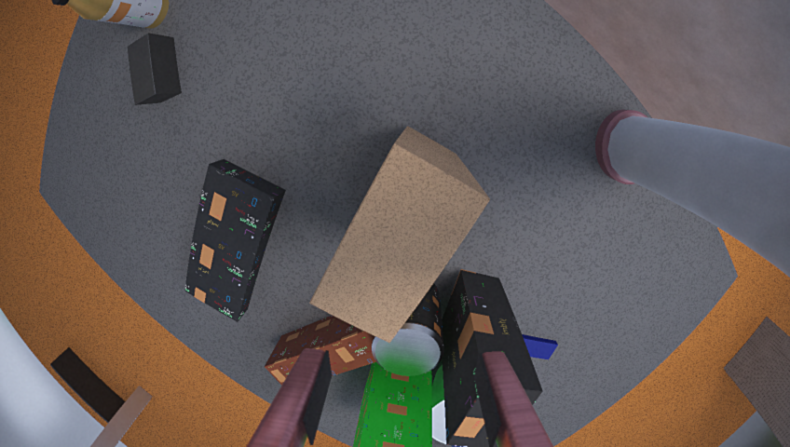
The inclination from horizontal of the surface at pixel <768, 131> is 90 degrees.
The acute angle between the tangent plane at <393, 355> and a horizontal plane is 0 degrees.
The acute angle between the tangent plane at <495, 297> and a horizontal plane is 90 degrees.
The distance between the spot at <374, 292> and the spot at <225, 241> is 0.261 metres.
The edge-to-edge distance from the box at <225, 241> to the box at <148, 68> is 0.112 metres.
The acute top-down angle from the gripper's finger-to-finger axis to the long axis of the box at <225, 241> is 64 degrees.
